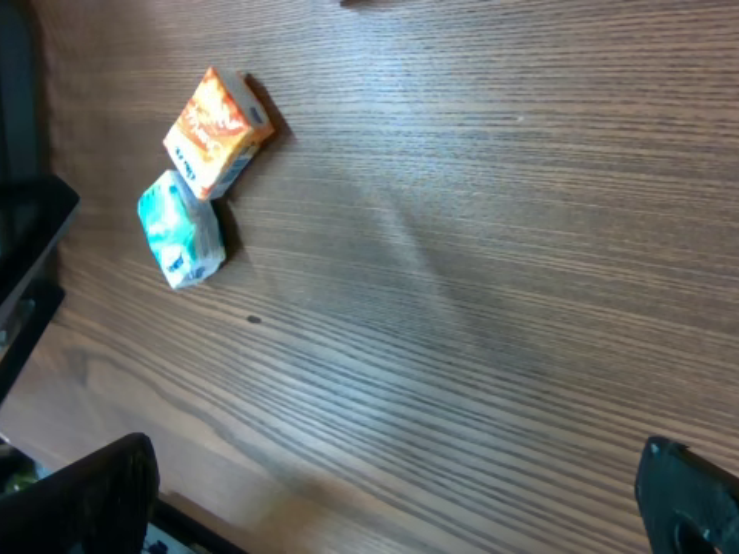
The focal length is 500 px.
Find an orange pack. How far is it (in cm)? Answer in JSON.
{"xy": [222, 128], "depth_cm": 30.9}
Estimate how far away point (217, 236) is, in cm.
35.5
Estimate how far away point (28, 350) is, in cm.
25.7
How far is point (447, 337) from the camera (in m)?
0.288
